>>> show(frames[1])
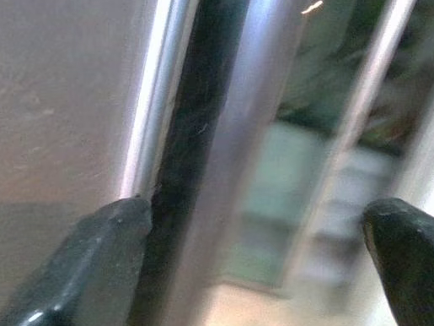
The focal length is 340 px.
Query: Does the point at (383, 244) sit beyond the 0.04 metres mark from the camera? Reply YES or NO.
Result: YES
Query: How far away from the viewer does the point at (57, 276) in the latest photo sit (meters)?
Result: 0.062
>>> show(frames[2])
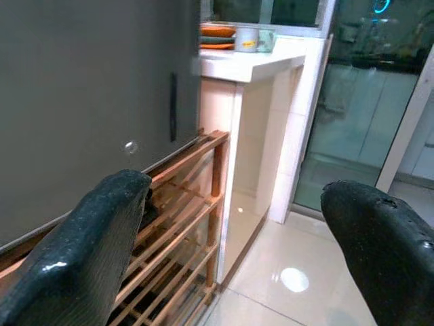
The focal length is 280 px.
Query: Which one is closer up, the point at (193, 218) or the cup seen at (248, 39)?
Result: point at (193, 218)
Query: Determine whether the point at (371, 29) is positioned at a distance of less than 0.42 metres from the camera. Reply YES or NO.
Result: NO
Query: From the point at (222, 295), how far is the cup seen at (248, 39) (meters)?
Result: 0.889
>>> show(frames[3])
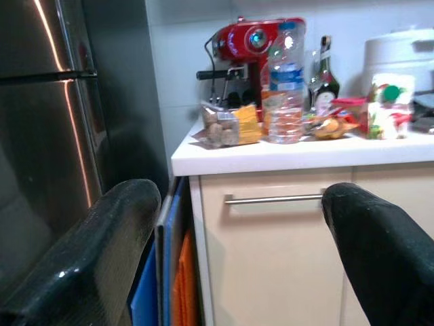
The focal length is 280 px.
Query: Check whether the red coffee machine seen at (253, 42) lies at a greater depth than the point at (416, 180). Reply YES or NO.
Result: YES
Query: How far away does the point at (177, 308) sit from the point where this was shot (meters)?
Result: 0.519
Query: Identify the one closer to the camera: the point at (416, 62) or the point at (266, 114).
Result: point at (266, 114)
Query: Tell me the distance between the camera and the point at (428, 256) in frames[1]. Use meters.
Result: 0.068
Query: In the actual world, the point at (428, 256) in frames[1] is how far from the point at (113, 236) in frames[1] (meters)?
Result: 0.066
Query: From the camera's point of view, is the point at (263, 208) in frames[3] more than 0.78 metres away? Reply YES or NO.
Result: NO
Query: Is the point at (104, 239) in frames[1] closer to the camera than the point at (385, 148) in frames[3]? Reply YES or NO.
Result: YES
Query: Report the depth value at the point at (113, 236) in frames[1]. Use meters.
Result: 0.075
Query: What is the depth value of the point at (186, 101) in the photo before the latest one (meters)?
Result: 0.535
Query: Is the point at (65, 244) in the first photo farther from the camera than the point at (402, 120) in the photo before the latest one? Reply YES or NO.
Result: NO
